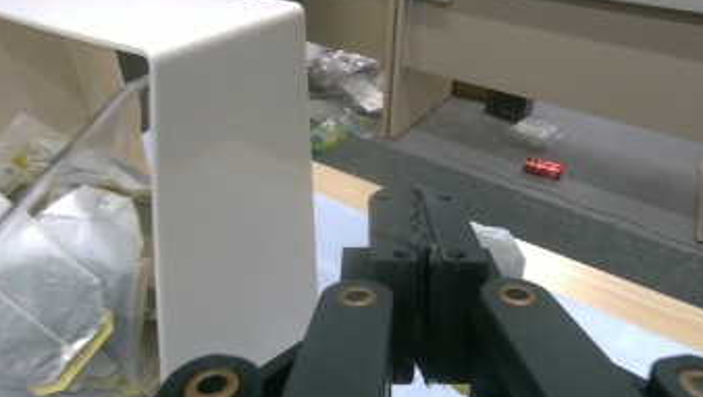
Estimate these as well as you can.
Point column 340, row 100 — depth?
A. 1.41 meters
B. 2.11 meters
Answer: B
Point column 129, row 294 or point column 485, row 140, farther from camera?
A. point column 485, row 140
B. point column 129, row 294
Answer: A
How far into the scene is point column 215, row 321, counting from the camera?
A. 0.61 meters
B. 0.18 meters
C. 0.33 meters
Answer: B
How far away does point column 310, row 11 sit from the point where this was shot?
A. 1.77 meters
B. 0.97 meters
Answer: A
